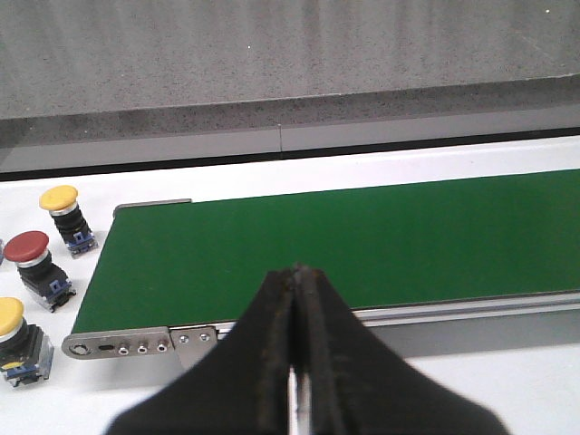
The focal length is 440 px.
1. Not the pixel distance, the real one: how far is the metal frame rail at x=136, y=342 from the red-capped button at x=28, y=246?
0.15 m
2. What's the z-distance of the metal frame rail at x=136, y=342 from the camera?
0.34 m
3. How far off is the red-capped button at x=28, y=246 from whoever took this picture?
0.40 m
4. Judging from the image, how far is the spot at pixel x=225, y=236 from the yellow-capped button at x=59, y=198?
0.19 m
